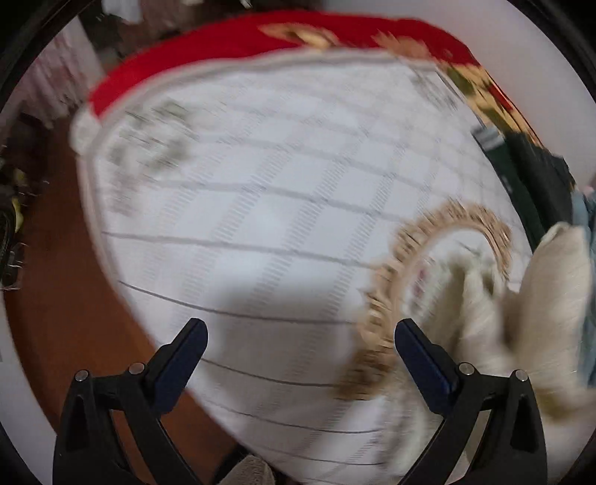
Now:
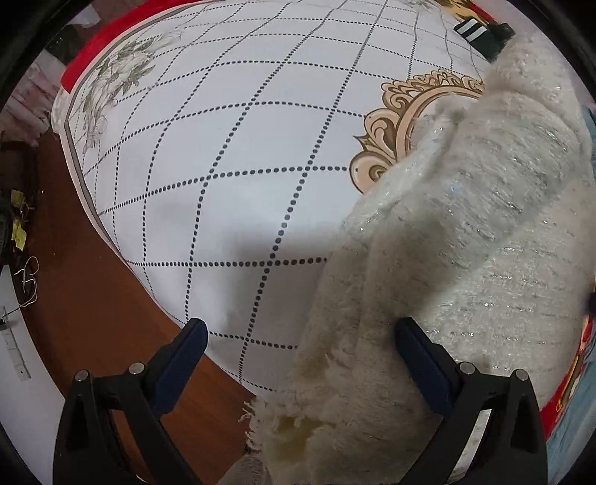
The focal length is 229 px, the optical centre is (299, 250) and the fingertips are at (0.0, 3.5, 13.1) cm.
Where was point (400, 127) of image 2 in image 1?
[403, 280]
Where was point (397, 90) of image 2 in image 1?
[407, 236]
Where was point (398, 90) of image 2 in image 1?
[408, 235]
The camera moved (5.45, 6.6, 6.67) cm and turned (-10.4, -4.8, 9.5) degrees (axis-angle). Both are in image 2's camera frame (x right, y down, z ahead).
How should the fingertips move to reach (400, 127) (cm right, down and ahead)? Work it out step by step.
Same point in image 1: (403, 280)
Lens distortion: too large to triangulate
Depth ≈ 14.1 cm
Right of the camera ≈ 7.6 cm
Down from the camera ≈ -9.2 cm
From the fingertips = (right, down, depth) − fingertips = (7.6, -9.2, 14.1) − (0.0, 3.5, 13.1) = (7.6, -12.7, 1.0) cm
Is that point where the fingertips would close? no
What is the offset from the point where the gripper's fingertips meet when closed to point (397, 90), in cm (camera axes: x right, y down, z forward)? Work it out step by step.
Same point in image 1: (407, 236)
Lens distortion: too large to triangulate
Depth ≈ 14.5 cm
Right of the camera ≈ 8.3 cm
Down from the camera ≈ -13.5 cm
From the fingertips = (right, down, depth) − fingertips = (8.3, -13.5, 14.5) − (0.0, 3.5, 13.1) = (8.3, -17.0, 1.4) cm
Is that point where the fingertips would close? no
